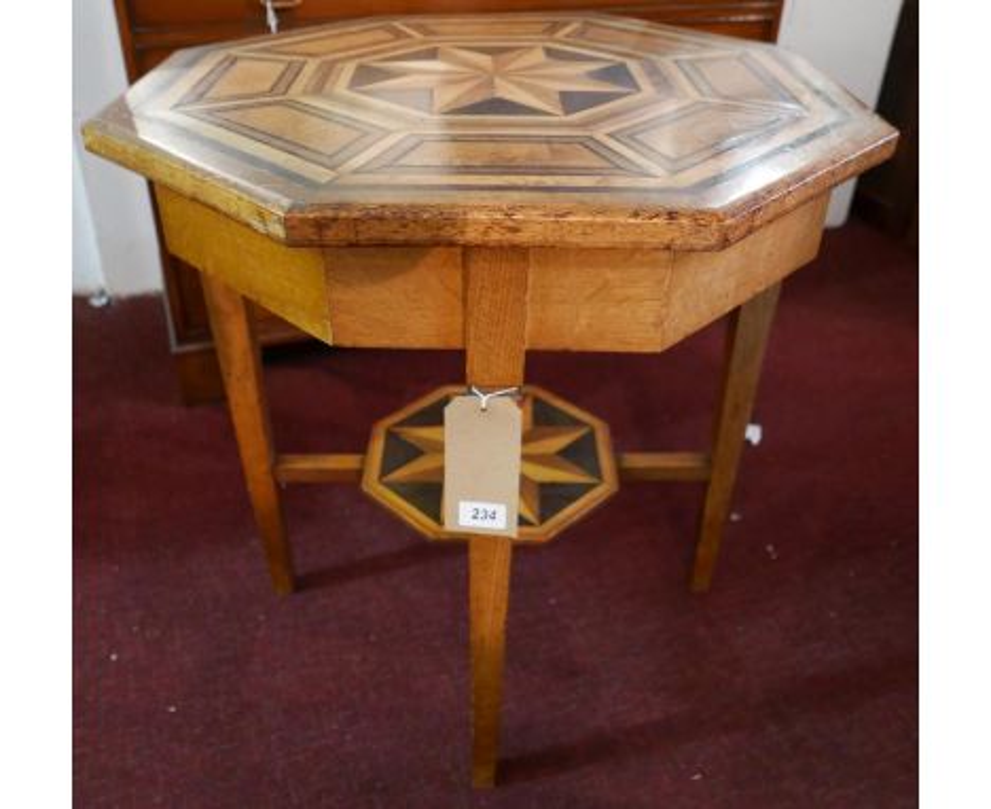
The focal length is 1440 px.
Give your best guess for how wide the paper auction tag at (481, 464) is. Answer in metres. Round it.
Something like 0.06 m.
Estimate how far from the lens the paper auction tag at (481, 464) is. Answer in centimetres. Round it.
Somewhere near 130 cm.
